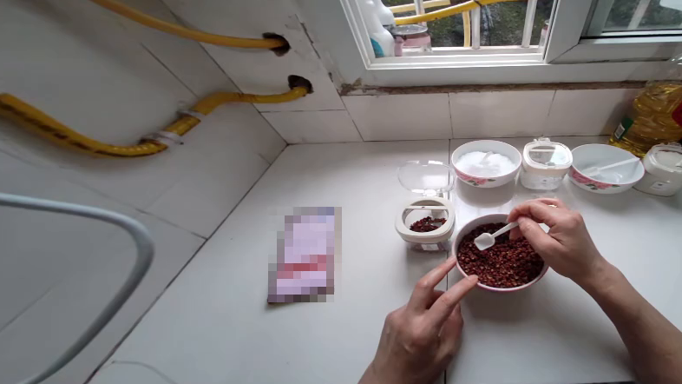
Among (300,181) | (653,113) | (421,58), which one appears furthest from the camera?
(300,181)

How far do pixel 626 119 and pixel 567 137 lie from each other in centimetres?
12.8

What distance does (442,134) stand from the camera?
0.544 meters

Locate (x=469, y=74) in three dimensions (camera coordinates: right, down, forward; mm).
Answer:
(205, -273, 412)

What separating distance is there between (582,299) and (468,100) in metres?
0.437

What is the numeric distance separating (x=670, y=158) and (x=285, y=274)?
627 mm

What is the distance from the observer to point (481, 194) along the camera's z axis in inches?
17.97

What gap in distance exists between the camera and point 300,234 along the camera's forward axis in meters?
0.489

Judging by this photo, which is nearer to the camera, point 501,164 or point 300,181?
point 501,164

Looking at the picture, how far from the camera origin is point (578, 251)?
0.211 metres

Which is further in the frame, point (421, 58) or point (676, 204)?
point (421, 58)

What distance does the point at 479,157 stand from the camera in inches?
16.50

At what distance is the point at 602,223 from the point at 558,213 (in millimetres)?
227

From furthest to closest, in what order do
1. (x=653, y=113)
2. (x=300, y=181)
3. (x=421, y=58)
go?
1. (x=300, y=181)
2. (x=421, y=58)
3. (x=653, y=113)

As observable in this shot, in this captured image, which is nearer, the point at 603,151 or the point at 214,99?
the point at 603,151

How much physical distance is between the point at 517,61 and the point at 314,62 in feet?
1.138

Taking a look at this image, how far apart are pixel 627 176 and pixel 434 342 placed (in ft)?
1.358

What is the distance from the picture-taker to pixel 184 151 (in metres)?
0.497

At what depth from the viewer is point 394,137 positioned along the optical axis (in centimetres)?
59.6

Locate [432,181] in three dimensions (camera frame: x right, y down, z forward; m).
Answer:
(0.154, -0.020, 0.488)

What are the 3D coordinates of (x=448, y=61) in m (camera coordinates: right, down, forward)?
(0.177, -0.323, 0.445)

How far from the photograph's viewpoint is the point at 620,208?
1.045 ft

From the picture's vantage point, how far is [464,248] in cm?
35.2
